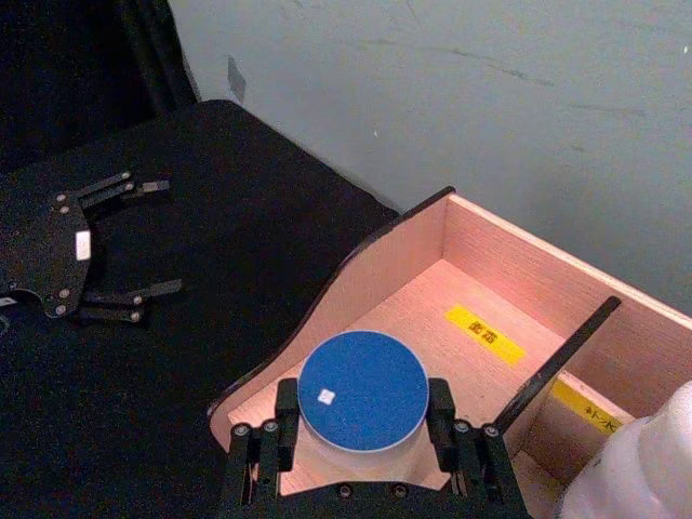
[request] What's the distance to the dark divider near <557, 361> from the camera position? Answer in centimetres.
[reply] 18.0
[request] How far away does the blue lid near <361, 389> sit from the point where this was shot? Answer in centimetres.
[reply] 15.2
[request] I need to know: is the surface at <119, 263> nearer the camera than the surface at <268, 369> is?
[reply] No.
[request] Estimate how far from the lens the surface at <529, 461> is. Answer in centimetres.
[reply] 23.5
